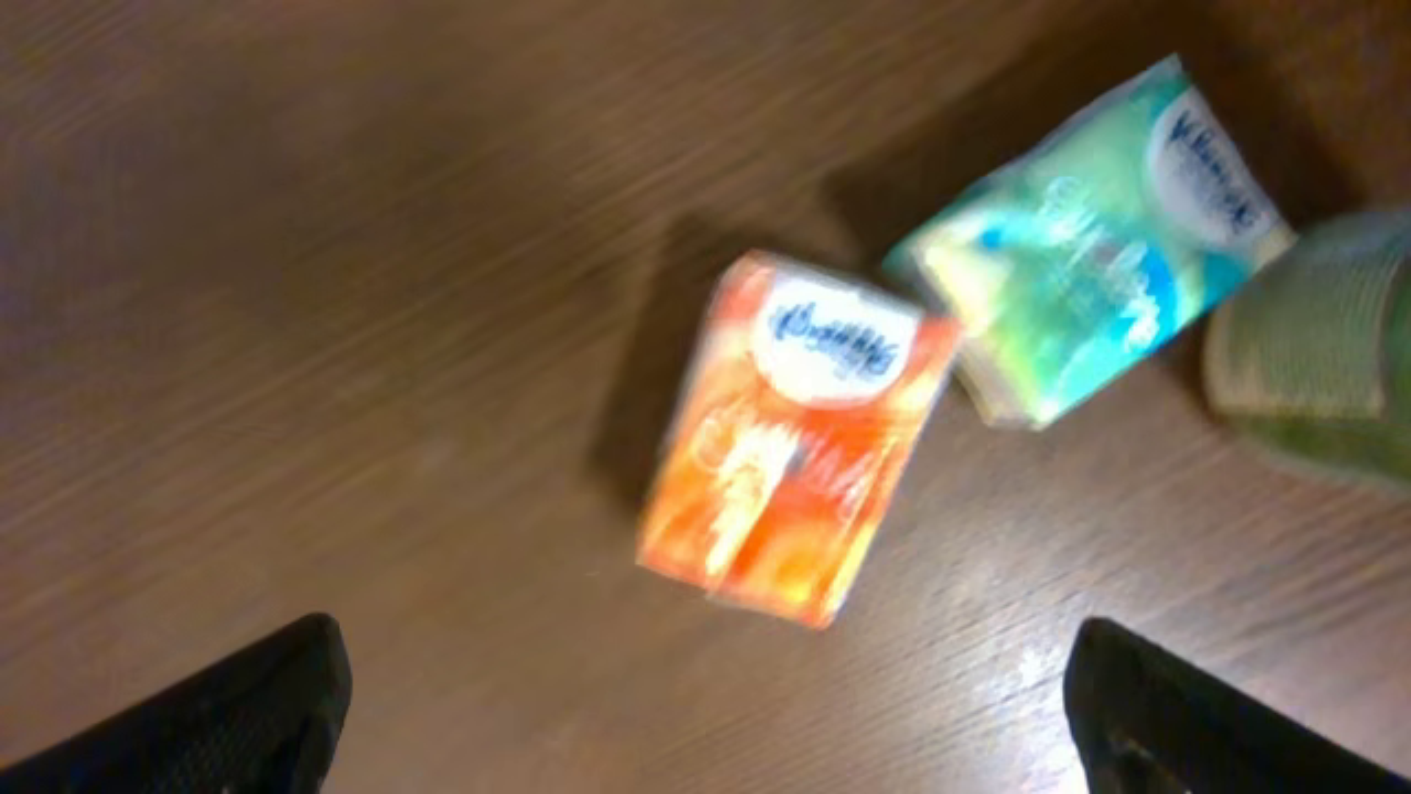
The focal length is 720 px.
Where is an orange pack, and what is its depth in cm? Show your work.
Pixel: (816, 382)
Opposite edges: (738, 603), (848, 282)
Size in pixels = sqrt((848 - 738)**2 + (603 - 282)**2) = 339 px
Real size ~ 7.7 cm
Distance from the camera = focal length * real size / size in pixels = 720 * 7.7 / 339 = 16.4 cm
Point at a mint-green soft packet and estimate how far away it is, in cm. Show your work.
Pixel: (1094, 243)
Opposite edges: (967, 334), (1236, 149)
Size in pixels = sqrt((1236 - 967)**2 + (334 - 149)**2) = 326 px
Real size ~ 7.1 cm
Distance from the camera = focal length * real size / size in pixels = 720 * 7.1 / 326 = 15.7 cm
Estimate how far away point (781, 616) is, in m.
0.193
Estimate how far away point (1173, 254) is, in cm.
15.6
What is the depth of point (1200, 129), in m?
0.156
